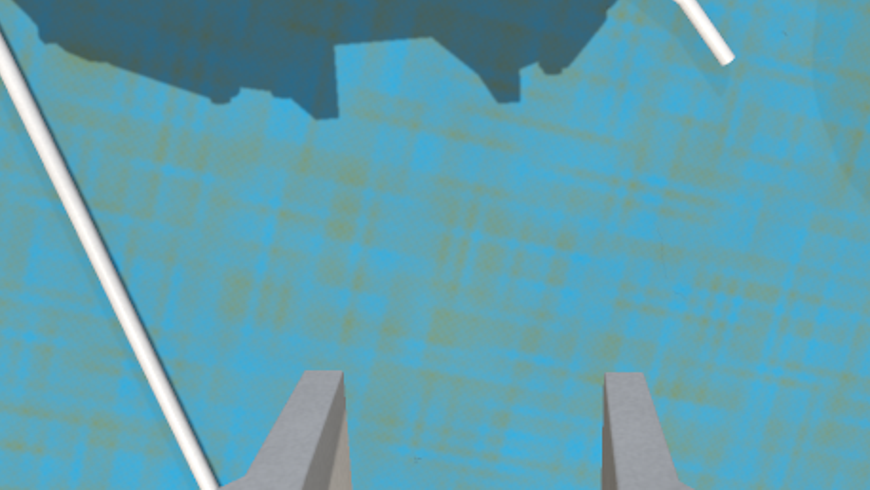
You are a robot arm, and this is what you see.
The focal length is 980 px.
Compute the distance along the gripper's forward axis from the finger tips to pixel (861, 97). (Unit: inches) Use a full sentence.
The forward offset of pixel (861, 97) from the gripper's fingertips along the gripper's pointing direction is 5.0 in.

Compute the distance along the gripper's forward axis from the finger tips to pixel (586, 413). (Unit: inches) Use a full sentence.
The forward offset of pixel (586, 413) from the gripper's fingertips along the gripper's pointing direction is 4.1 in.

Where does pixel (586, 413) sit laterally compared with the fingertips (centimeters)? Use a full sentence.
Measured left/right from the fingertips, pixel (586, 413) sits 2.3 cm right.

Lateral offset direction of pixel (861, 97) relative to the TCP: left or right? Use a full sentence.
To grasp pixel (861, 97), the jaws have to slide right.

